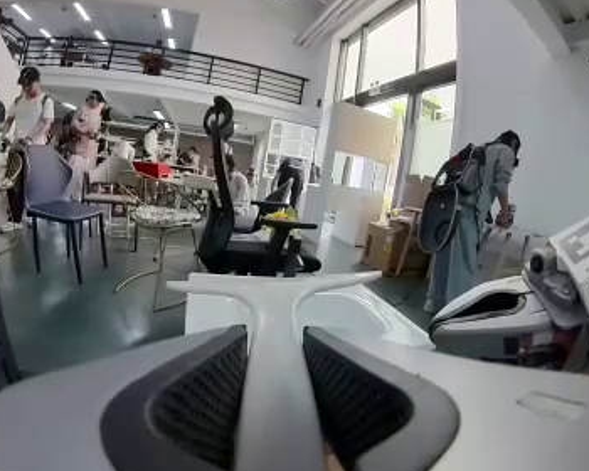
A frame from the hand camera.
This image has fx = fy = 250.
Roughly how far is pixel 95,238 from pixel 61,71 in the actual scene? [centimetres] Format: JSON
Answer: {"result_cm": 553.6}
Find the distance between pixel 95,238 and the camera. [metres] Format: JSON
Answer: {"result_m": 2.014}
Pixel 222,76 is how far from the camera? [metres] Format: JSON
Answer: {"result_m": 5.384}
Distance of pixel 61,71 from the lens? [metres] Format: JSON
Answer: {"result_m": 3.792}
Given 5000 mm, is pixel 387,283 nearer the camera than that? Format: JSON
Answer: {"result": true}
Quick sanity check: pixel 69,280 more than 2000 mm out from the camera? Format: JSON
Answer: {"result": false}
